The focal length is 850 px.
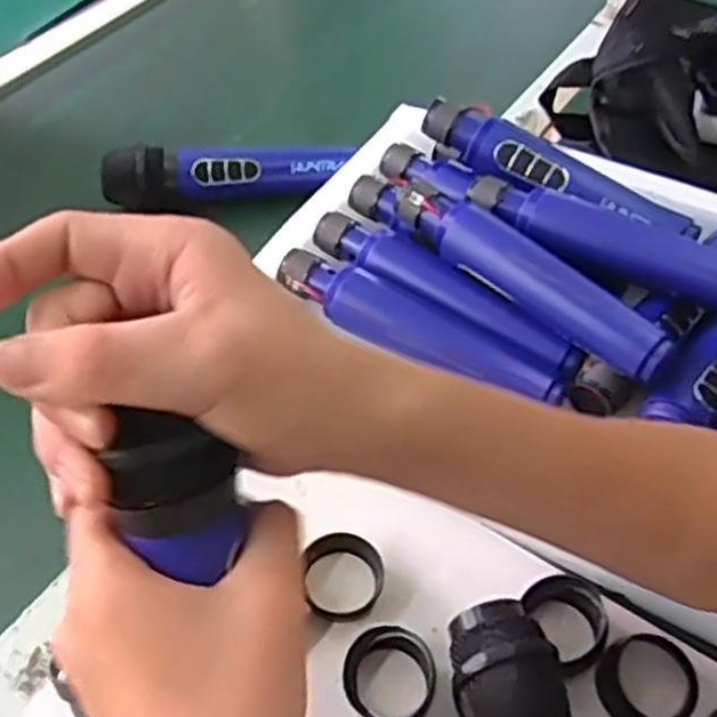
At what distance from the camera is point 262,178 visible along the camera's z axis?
650 mm

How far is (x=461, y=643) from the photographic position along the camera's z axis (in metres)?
0.392

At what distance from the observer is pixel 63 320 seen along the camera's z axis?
0.258 metres

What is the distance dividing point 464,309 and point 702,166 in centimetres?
26.8

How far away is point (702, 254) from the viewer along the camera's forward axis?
0.496m

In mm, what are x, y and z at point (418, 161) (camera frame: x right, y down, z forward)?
(43, -142, 611)

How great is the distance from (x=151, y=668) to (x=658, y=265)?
0.375 meters

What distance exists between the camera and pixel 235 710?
0.243m

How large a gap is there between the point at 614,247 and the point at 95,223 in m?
0.340

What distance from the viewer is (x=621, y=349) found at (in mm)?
472

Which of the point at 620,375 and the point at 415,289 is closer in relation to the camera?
the point at 620,375

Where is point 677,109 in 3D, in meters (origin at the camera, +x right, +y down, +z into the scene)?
(0.246, -0.192, 0.660)

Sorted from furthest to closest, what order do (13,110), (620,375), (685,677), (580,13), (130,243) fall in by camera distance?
(580,13)
(13,110)
(620,375)
(685,677)
(130,243)

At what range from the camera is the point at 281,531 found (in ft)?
0.935

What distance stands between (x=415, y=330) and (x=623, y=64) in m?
0.310

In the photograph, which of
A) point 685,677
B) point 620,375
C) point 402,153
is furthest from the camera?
point 402,153

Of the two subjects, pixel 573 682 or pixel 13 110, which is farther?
pixel 13 110

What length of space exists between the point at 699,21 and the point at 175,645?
25.07 inches

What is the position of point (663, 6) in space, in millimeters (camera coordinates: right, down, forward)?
(238, -275, 665)

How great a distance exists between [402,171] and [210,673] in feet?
1.447

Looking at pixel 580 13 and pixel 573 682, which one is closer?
pixel 573 682

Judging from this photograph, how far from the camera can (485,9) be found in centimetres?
100.5

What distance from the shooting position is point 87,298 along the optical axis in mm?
263
